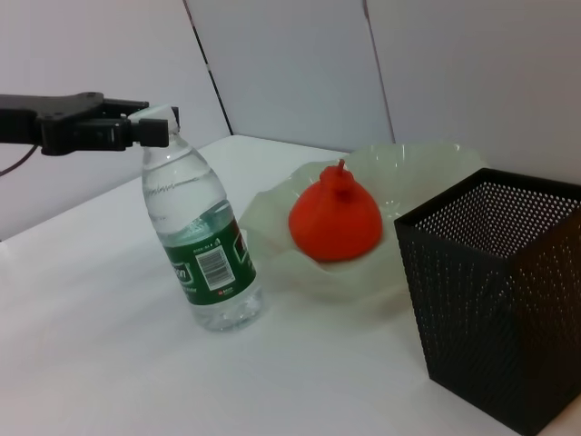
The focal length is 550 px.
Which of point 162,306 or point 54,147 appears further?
point 162,306

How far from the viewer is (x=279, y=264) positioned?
457 millimetres

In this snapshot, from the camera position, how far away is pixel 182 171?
1.309ft

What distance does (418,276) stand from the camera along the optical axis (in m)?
0.29

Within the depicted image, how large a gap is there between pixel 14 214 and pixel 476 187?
28.62 inches

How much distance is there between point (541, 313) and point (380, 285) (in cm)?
18.4

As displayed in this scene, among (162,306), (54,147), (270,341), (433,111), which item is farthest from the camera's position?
(433,111)

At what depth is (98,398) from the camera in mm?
414

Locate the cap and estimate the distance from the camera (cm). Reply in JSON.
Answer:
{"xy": [162, 112], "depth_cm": 38.5}

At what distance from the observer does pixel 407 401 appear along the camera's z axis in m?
0.33

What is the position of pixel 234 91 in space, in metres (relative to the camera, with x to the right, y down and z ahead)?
(-0.101, -0.210, 0.899)

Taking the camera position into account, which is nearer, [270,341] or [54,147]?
[54,147]

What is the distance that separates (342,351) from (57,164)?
0.63m

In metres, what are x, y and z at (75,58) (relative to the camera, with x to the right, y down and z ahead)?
(-0.321, -0.235, 0.808)

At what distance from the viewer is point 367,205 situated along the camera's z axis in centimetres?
48.5

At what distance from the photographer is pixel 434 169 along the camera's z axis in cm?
51.5

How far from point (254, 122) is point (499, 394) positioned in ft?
2.24

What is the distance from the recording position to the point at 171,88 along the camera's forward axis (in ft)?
2.95
